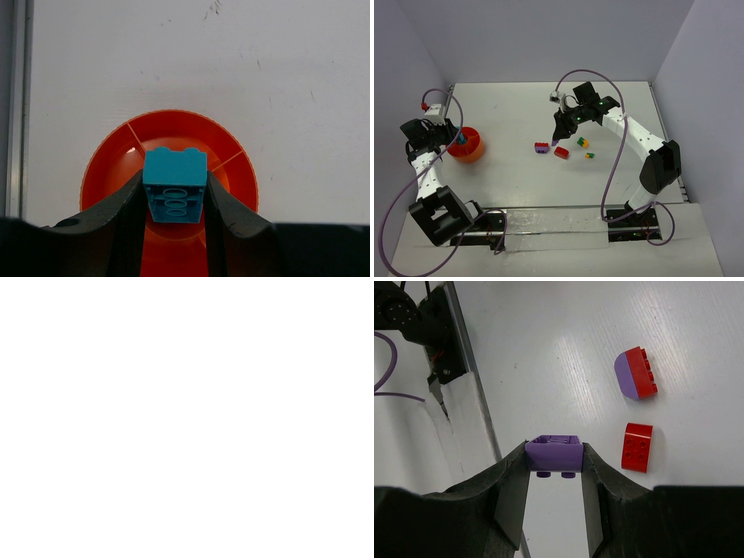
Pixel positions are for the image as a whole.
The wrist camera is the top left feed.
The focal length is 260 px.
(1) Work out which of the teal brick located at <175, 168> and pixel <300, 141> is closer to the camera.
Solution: The teal brick located at <175, 168>.
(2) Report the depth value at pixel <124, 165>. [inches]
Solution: 10 inches.
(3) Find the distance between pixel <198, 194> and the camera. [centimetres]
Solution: 14 centimetres.
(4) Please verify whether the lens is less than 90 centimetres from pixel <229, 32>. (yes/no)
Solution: Yes.
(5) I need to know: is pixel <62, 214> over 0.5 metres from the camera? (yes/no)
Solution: No.
